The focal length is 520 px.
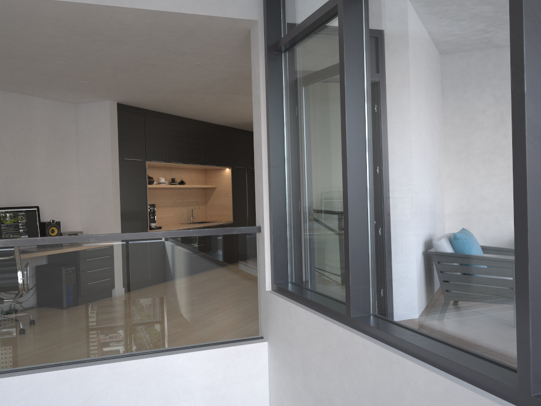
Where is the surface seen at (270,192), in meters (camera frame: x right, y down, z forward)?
(0.00, -0.08, 4.03)

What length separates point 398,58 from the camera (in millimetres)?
2582

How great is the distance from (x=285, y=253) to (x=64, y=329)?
168 centimetres

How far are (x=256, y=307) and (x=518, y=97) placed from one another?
286 cm

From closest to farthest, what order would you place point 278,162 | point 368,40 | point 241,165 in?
point 368,40 → point 278,162 → point 241,165

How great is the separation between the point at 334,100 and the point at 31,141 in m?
4.93

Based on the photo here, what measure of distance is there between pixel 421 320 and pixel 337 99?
4.73 feet

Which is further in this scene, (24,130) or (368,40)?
(24,130)

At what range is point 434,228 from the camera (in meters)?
2.36

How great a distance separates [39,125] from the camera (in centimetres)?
687

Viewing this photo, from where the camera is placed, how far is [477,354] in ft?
6.97

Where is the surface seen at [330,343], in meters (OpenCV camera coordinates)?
(0.35, 0.82, 3.04)

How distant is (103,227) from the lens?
730 centimetres

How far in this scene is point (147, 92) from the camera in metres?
6.71

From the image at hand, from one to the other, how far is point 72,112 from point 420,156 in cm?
613

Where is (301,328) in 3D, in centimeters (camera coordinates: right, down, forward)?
(20, 82, 343)

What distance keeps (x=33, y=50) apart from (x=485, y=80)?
4.12m

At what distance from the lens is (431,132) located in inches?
93.1

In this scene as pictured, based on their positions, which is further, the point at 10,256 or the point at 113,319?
the point at 113,319

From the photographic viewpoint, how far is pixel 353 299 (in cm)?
288

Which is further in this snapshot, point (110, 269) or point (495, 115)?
point (110, 269)

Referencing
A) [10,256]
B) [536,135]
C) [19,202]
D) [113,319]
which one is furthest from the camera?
[19,202]

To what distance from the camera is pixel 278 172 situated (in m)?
4.04
